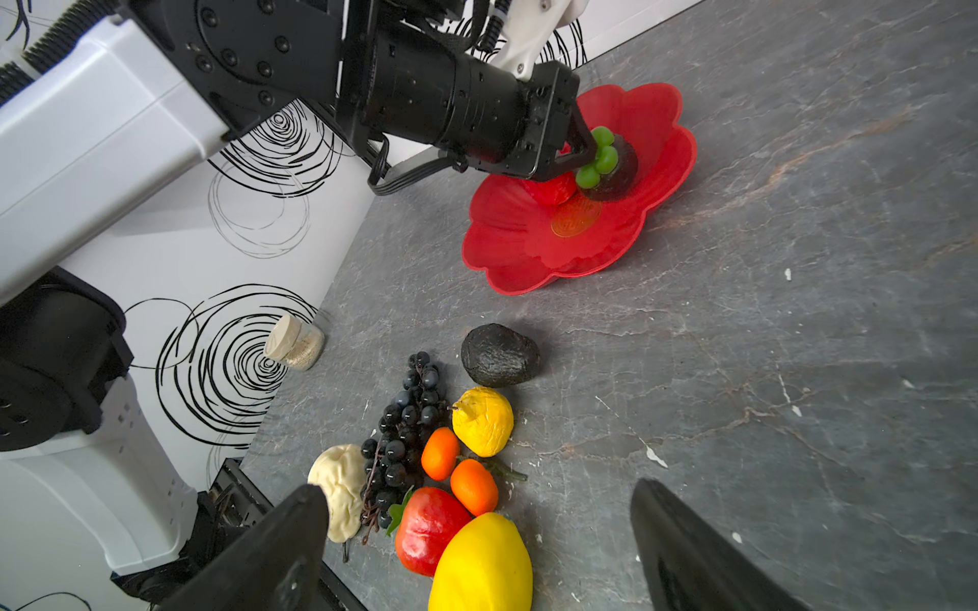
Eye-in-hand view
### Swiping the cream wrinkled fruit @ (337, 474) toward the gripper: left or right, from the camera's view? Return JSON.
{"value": "right"}

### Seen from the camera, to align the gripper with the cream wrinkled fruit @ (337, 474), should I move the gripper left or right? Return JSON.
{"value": "left"}

